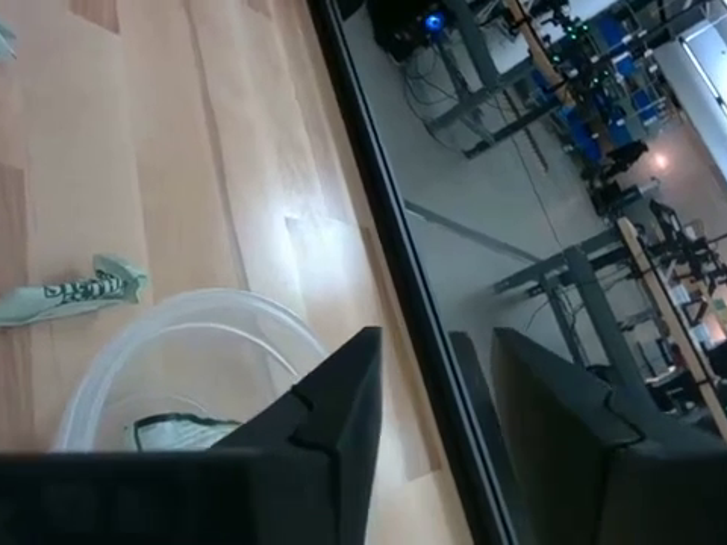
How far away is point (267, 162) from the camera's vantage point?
11.90 inches

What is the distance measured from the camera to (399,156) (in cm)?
262.1

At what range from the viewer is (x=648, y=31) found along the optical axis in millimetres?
3912

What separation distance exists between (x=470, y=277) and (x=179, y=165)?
8.308 ft

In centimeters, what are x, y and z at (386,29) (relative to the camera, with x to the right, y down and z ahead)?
(15.3, -153.6, 308.6)

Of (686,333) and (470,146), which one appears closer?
(686,333)

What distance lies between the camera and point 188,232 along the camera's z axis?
0.767 ft

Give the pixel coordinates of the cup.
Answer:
(114, 376)

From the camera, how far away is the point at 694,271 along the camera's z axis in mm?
2640

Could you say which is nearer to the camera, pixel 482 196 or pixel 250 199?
pixel 250 199

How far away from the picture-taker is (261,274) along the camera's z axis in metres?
0.26

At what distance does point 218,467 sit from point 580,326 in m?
3.23

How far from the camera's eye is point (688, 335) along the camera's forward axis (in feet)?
7.10

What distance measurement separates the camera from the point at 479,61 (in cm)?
305.1

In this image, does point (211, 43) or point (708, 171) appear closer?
point (211, 43)

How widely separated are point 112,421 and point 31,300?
4.7cm

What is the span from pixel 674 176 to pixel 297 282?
15.836ft

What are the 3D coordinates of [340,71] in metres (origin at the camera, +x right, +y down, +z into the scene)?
(-0.019, -0.172, 0.422)
